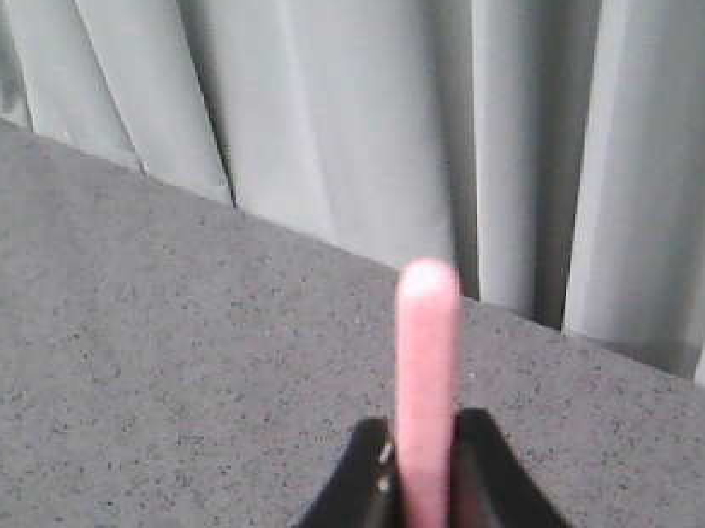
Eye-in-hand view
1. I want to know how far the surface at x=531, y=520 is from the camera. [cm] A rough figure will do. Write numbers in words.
eight centimetres
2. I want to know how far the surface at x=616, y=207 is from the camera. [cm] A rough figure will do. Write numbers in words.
forty-seven centimetres
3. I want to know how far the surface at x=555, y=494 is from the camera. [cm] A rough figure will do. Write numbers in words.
forty-three centimetres
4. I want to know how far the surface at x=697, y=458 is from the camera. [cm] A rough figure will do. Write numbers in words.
forty-four centimetres
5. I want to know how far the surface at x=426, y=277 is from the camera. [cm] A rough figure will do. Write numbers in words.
nine centimetres
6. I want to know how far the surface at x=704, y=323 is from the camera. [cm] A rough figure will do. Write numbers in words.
forty-nine centimetres
